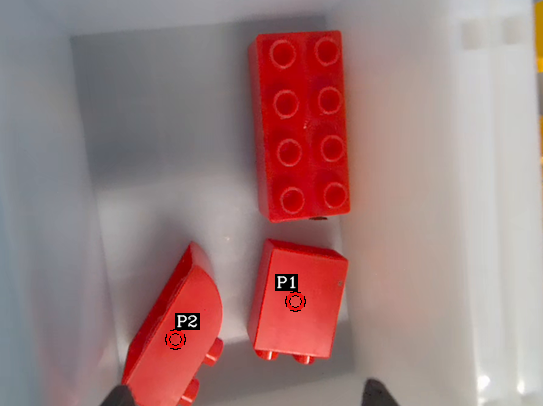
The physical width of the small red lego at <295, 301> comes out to 3.4 cm.
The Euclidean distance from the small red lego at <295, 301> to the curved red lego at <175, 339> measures 4.8 cm.
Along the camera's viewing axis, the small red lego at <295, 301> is 16.1 cm out.
